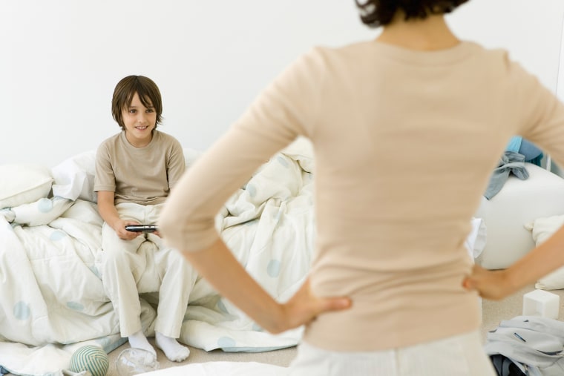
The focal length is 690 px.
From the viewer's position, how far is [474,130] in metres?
0.80

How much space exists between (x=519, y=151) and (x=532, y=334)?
1.64 m

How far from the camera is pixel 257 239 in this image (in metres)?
2.84

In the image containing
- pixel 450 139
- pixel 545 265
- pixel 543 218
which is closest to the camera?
pixel 450 139

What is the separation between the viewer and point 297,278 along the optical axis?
2828 millimetres

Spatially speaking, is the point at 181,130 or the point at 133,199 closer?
the point at 133,199

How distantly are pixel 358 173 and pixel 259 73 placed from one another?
9.70 ft

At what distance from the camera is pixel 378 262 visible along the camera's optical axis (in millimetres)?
816

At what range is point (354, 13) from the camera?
3693mm

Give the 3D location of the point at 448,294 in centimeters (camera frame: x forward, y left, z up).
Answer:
(86, -21, -13)

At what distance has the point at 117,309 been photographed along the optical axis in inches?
108

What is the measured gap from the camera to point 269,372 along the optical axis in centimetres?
190

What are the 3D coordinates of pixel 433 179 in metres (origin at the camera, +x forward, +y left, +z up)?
(0.80, -0.18, 0.01)

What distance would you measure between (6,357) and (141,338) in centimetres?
50

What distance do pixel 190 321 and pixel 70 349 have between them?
1.57 feet

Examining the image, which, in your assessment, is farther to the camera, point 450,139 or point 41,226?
point 41,226

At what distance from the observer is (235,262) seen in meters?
0.87

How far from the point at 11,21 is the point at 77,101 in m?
0.49

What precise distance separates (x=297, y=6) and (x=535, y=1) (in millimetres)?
1365

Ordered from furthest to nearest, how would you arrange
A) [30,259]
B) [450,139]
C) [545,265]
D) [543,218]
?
[543,218]
[30,259]
[545,265]
[450,139]

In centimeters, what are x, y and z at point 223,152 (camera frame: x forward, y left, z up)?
(76, 6, 4)

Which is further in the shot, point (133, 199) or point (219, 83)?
point (219, 83)

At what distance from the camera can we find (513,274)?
1032mm
